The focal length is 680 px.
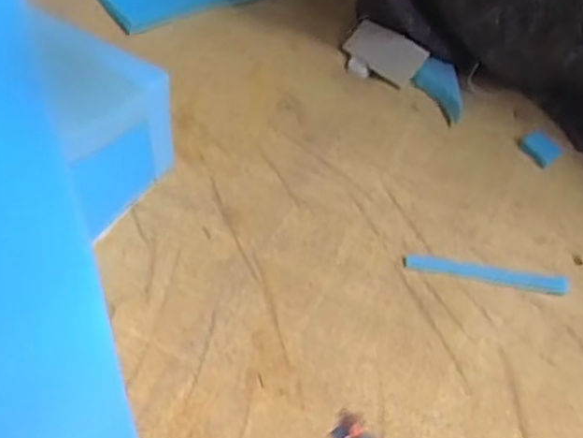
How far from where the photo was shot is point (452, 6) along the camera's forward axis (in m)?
1.185

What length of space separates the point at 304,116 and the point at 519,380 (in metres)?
0.558

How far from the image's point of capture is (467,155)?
3.909 ft

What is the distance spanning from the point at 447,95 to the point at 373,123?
147 mm

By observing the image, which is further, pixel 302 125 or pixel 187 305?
pixel 302 125

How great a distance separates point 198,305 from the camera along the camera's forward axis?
0.945 metres

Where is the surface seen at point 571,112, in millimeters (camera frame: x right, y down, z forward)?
(484, -183, 1210)

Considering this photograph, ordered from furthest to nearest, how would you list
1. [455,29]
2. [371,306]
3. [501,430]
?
[455,29]
[371,306]
[501,430]

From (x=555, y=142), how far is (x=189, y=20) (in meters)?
0.722

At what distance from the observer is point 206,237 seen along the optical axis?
101.6cm

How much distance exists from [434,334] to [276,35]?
68.3 cm

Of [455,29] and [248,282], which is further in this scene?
[455,29]

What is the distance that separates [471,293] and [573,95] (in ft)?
1.392

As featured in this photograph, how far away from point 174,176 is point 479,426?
0.574 meters

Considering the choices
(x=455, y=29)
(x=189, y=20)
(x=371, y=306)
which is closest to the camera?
(x=371, y=306)

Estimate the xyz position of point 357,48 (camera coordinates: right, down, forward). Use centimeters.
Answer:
(12.6, -32.6, 131.9)

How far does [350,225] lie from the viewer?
1070 millimetres

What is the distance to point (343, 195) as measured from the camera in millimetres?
1115

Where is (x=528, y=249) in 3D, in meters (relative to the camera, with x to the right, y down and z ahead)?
(0.369, 0.048, 1.087)

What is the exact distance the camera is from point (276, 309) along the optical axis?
0.954 m

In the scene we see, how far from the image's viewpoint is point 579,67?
115.6 centimetres

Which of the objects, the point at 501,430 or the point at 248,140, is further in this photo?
the point at 248,140

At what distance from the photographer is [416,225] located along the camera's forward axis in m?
1.105
